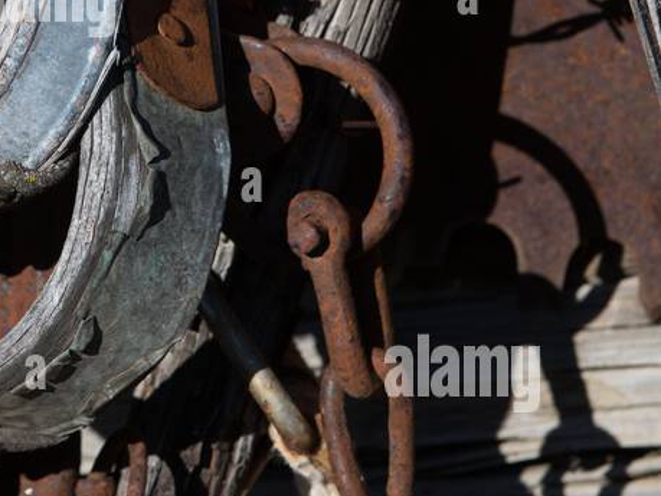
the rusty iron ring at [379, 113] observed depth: 1.36 m
